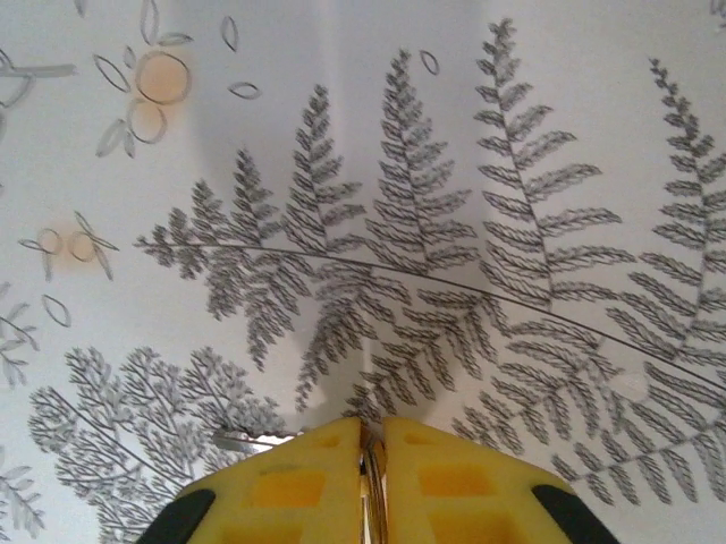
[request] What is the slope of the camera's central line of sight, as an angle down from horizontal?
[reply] approx. 79 deg
